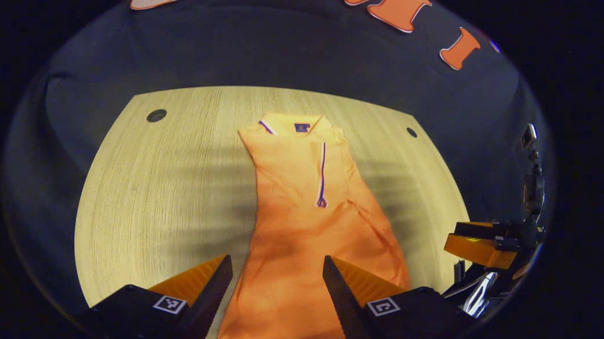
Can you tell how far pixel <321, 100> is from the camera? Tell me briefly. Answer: Pixel <321, 100> sits 576 mm from the camera.
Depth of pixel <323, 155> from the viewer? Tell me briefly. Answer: Along the camera's viewing axis, pixel <323, 155> is 401 mm out.
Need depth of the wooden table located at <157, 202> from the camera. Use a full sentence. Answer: The distance between the camera and the wooden table located at <157, 202> comes out to 247 mm.
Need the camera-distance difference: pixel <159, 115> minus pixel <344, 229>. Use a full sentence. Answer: The distance from the camera to pixel <159, 115> minus the distance to pixel <344, 229> comes out to 56 mm.
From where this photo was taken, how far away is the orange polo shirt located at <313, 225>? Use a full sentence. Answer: The orange polo shirt located at <313, 225> sits 302 mm from the camera.
